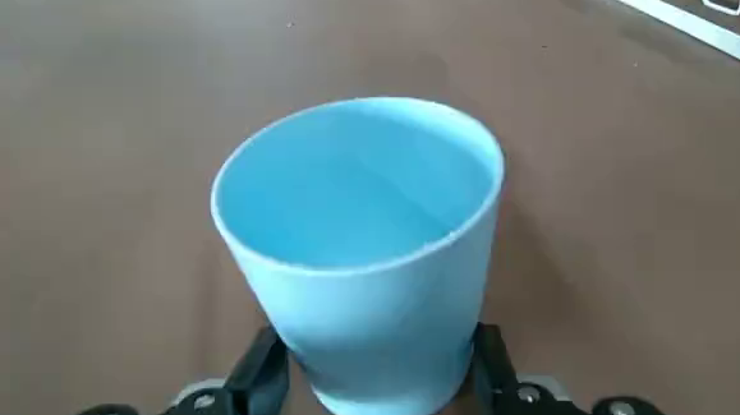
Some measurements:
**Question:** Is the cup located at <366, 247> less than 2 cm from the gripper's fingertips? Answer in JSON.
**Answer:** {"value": false}

